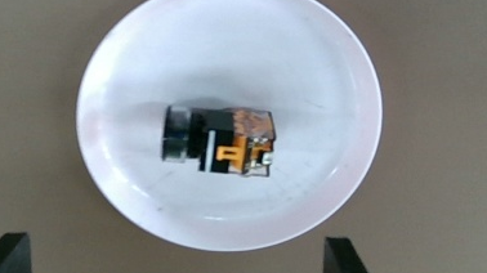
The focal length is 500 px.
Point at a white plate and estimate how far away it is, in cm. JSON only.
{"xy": [215, 43], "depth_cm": 30.3}
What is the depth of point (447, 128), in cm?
32.8
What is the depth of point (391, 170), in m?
0.339
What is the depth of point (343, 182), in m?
0.324
